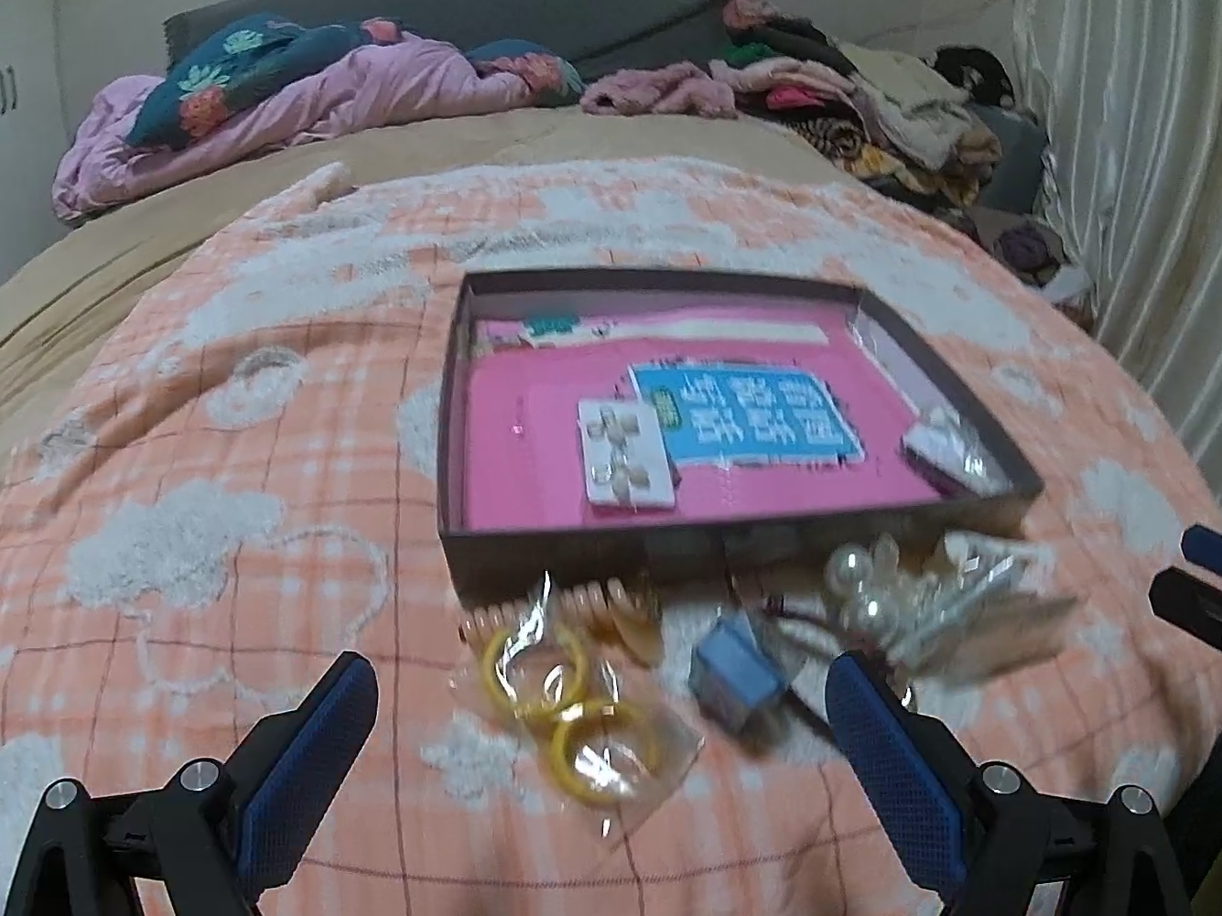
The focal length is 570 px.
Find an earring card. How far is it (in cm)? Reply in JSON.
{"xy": [624, 460], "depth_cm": 25.9}
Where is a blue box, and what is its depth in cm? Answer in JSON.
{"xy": [732, 680], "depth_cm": 16.8}
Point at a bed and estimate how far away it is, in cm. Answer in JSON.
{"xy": [233, 437], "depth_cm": 28.4}
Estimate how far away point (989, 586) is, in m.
0.193
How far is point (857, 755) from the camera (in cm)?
9.0
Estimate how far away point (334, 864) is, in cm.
14.8
